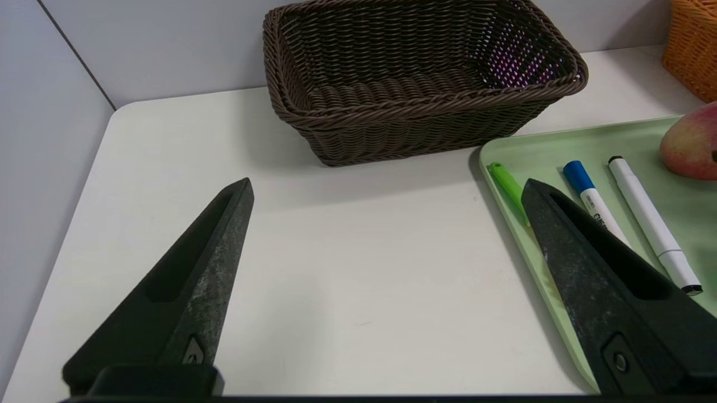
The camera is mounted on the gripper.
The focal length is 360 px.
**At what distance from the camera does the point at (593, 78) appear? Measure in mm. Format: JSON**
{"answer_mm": 486}

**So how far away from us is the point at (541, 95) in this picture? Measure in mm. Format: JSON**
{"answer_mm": 314}

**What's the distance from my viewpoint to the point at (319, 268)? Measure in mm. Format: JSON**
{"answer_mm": 330}

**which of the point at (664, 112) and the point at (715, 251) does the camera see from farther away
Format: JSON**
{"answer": "point at (664, 112)"}

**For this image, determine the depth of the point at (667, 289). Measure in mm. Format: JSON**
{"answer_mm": 75}

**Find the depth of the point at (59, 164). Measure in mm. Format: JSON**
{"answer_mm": 376}

